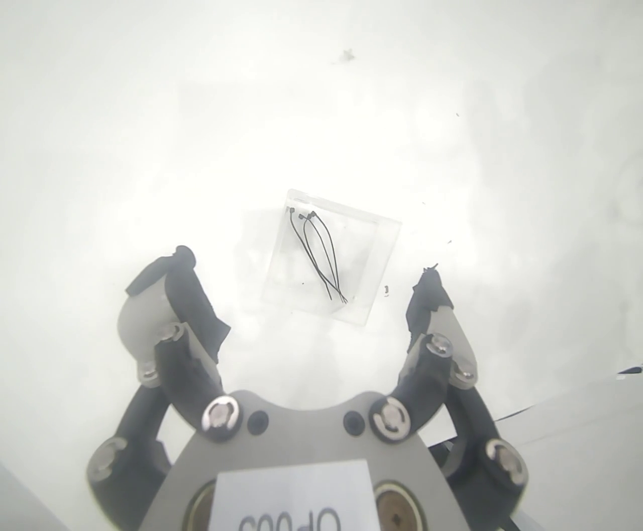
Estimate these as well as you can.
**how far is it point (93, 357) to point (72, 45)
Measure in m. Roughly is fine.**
0.28 m

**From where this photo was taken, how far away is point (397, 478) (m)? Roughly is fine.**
0.05 m

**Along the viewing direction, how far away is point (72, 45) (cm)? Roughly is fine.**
18 cm

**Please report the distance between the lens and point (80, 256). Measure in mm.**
214 mm

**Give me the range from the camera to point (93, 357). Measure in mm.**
235 mm

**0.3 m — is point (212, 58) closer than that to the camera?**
yes

